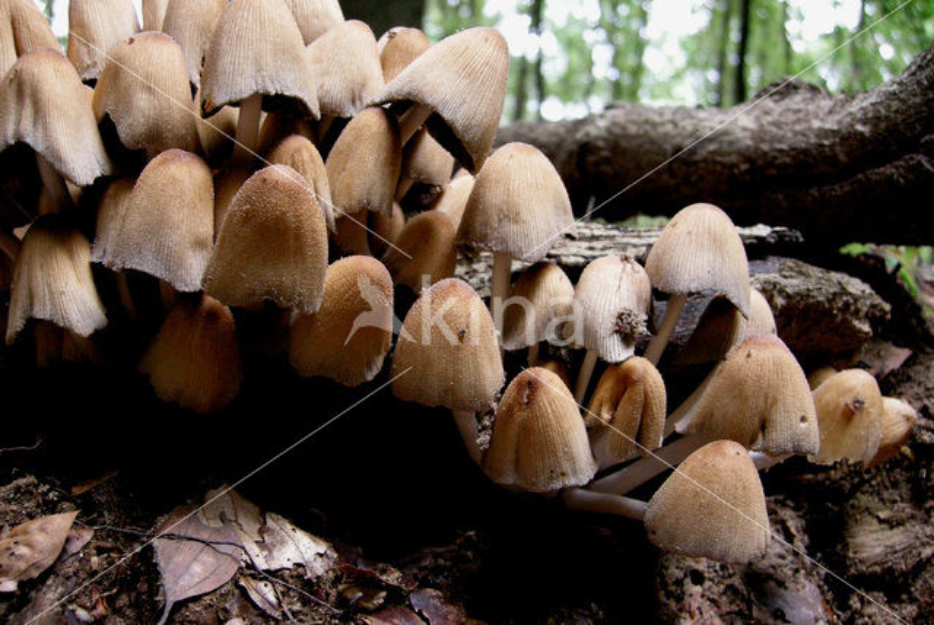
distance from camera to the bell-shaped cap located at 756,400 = 8 inches
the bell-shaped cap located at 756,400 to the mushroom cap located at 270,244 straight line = 4 inches
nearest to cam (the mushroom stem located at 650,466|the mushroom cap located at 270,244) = the mushroom cap
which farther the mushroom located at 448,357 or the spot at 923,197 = the spot at 923,197
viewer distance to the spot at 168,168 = 8 inches
